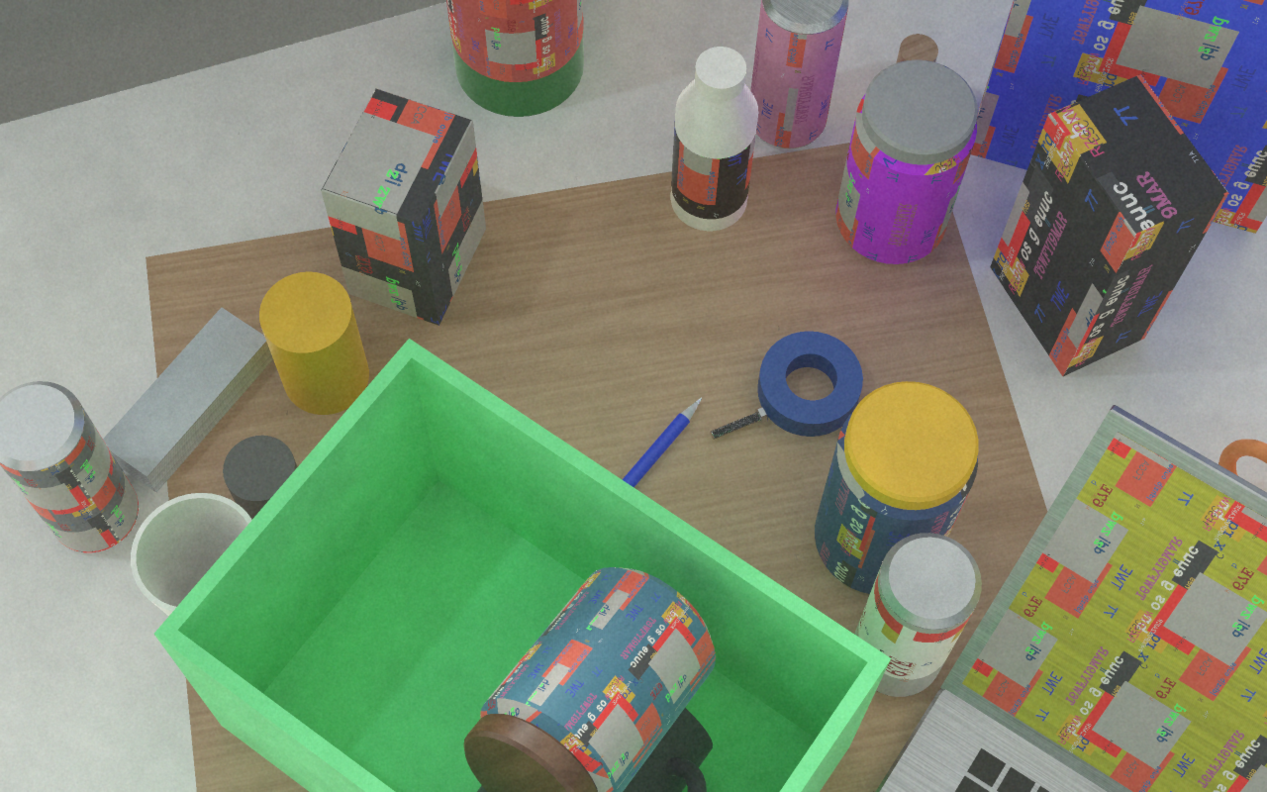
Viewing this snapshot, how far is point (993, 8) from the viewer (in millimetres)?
1265

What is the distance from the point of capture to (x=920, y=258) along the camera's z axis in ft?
3.84

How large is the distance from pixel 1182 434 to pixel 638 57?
0.44 m

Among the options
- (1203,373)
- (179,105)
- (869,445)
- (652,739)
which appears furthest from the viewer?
(179,105)

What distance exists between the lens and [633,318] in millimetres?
1157

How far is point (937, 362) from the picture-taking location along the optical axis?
114.6 centimetres

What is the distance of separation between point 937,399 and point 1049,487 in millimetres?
175

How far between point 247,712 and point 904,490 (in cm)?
35.3

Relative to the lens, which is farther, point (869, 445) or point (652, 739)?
point (869, 445)

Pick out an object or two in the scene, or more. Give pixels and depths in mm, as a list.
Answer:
- jar [906, 160]: 1067 mm
- box [406, 205]: 1044 mm

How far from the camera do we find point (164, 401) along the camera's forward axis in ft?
3.61

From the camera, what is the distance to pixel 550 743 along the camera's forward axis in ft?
2.79

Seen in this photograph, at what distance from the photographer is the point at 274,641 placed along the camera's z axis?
1015mm

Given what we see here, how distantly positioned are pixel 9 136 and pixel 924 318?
2.023ft

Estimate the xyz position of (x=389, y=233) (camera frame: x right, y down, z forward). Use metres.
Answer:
(-0.143, -0.095, 1.064)

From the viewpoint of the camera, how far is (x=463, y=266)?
116.2 centimetres

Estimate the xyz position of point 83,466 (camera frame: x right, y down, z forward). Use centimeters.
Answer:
(-30.1, 3.9, 99.4)

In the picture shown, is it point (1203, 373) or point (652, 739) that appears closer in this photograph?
point (652, 739)
